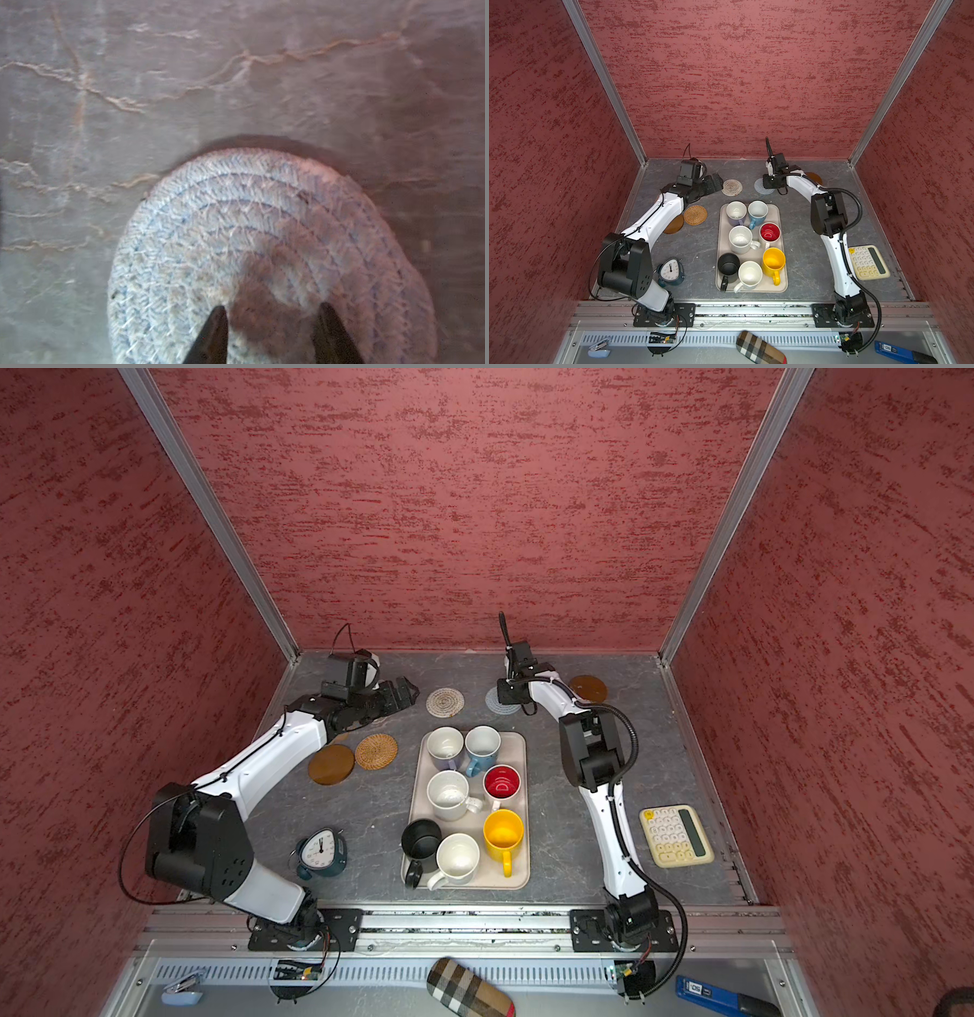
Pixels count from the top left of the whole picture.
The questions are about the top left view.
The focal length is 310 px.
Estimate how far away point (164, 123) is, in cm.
11.8
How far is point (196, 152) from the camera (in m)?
0.11
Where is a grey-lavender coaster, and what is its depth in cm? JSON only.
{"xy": [261, 234], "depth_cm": 10.0}
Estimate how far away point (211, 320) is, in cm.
8.5
